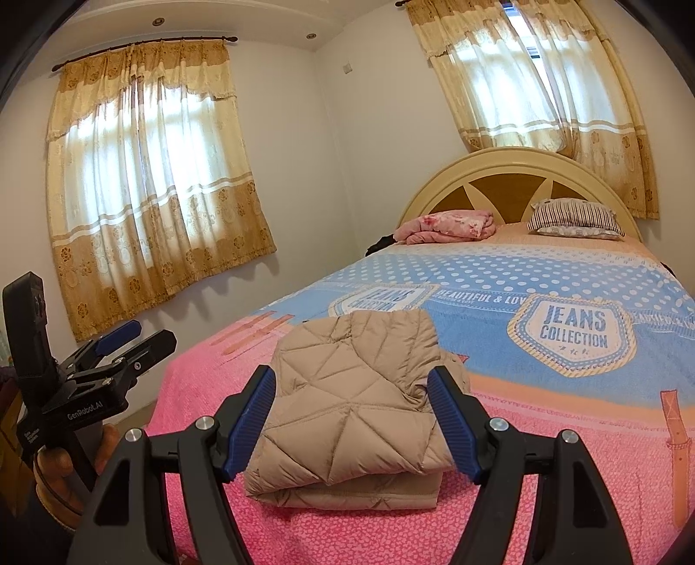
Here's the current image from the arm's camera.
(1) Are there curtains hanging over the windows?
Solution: Yes, patterned gold ones.
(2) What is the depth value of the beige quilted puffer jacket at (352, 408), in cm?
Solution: 25.9 cm
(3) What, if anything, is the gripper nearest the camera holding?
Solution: It isn't holding anything.
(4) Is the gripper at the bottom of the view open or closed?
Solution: The gripper is open, with its two jaws spread apart.
